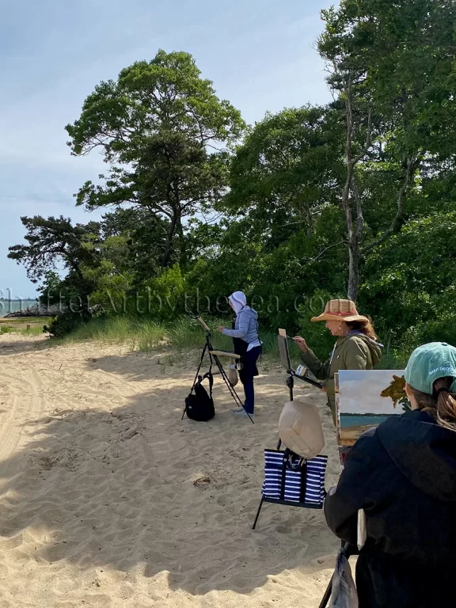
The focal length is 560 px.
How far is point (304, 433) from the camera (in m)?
3.590
